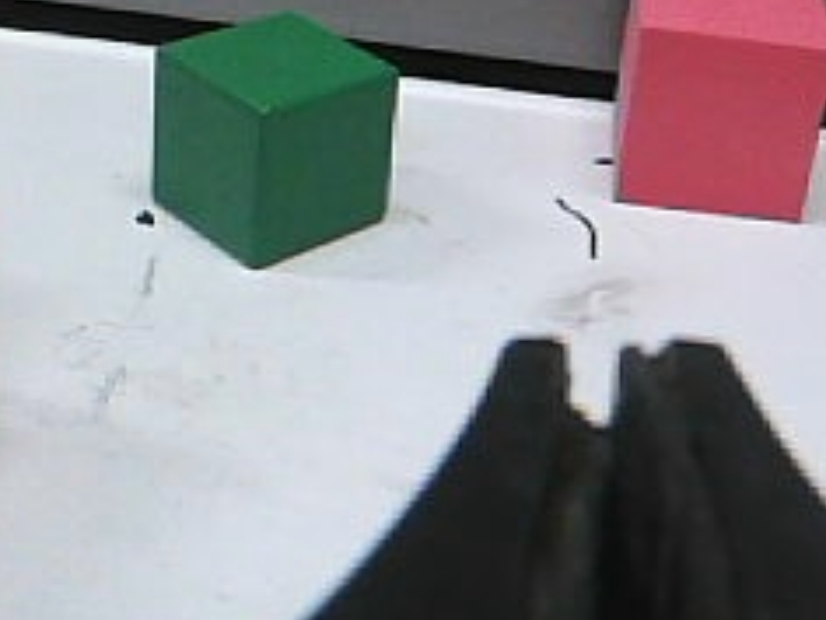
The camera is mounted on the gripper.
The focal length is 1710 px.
> gripper aperture needed for the green cube located at (274, 117)?
63 millimetres.
> How far does the camera sit from the green cube located at (274, 117)?
445 millimetres.
